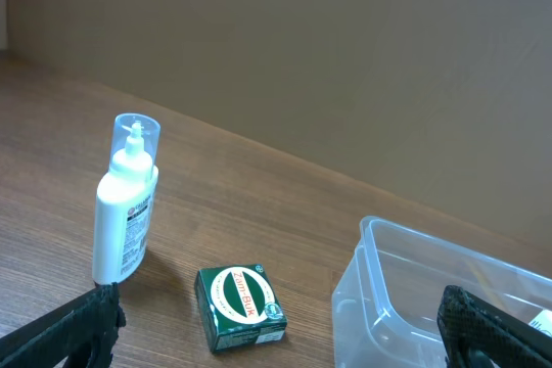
Prompt: Tell me the gap between the fingertips and the white bottle. Use cm.
Response: 17.4 centimetres.

Prompt: Would lining up on the green Zam-Buk box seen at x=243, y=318 mean heading right? (yes/no)
Response: No.

Prompt: Does the hand have to go higher or lower in its camera image to point at the green Zam-Buk box?
Response: Down.

Prompt: Along the approach vector, what's the offset from the TCP to the green Zam-Buk box? Use cm.
Response: 11.6 centimetres.

